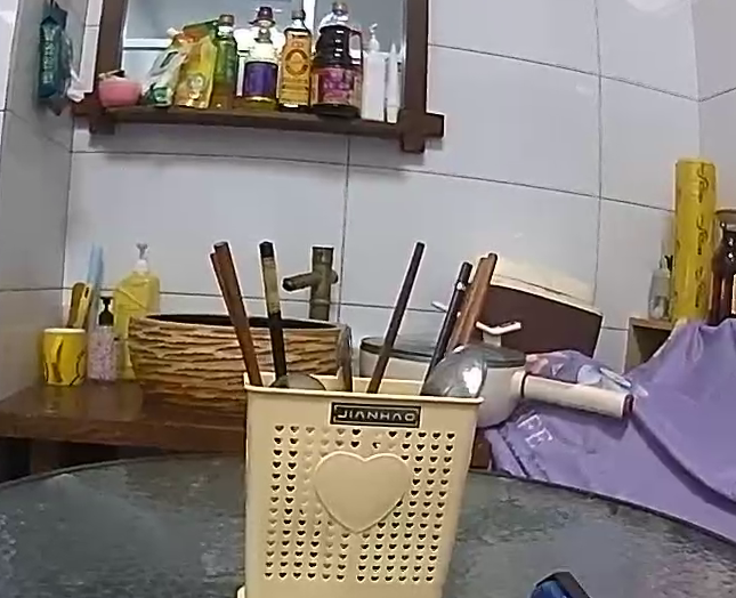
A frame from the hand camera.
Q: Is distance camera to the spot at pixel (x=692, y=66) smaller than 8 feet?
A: Yes
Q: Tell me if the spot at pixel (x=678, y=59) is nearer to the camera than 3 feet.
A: No
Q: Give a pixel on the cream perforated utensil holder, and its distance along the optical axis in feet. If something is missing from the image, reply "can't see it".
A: (x=357, y=506), 1.3 feet
